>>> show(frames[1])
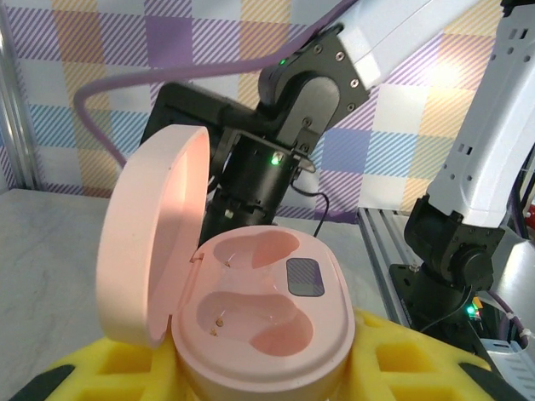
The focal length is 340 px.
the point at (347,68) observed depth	0.236 meters.
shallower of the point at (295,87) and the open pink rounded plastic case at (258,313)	The open pink rounded plastic case at (258,313).
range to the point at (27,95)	0.677 meters.
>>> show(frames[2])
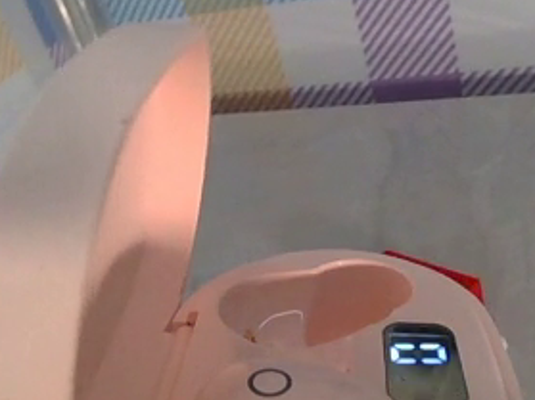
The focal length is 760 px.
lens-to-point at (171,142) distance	0.090 meters.
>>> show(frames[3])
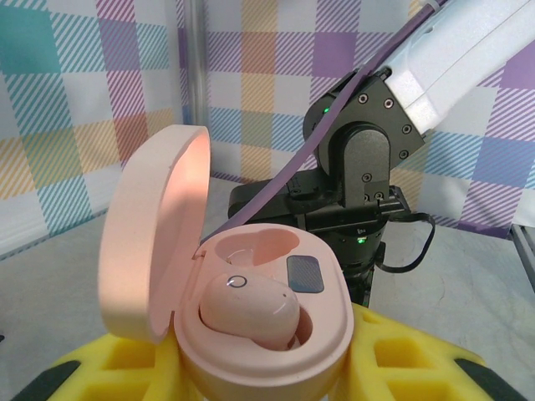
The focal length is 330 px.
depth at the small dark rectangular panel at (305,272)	0.081 meters.
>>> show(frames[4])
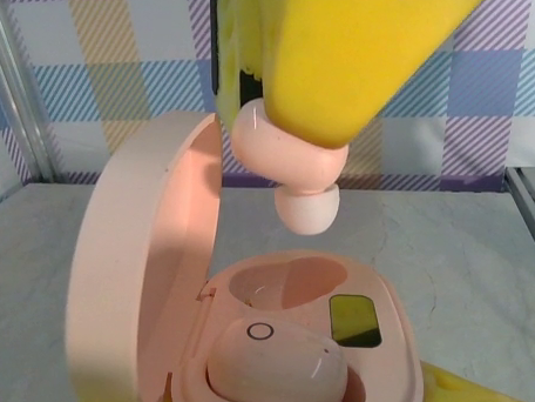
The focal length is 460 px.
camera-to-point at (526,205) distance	0.545 meters.
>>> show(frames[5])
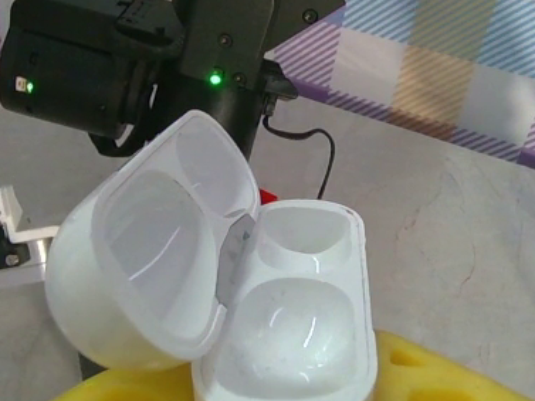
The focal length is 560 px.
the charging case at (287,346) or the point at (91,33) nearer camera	The charging case at (287,346).
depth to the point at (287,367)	0.064 meters.
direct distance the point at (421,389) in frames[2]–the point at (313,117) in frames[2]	0.596 meters.
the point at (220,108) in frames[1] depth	0.246 meters.
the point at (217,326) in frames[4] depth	0.077 meters.
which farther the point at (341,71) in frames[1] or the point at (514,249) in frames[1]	The point at (514,249) in frames[1].
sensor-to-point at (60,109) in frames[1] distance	0.685 meters.
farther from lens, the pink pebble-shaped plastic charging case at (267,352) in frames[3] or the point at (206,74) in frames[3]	The point at (206,74) in frames[3].
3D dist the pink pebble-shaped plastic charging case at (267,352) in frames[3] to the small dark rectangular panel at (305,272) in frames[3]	0.025 meters.
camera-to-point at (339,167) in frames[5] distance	0.571 meters.
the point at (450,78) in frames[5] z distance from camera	0.688 meters.
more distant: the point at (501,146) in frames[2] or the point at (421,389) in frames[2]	The point at (501,146) in frames[2].
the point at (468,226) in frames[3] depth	0.679 meters.
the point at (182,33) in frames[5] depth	0.255 meters.
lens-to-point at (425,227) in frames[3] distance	0.620 meters.
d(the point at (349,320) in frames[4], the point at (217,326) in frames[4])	0.023 meters.
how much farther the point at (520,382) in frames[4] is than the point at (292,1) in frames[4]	0.258 meters.
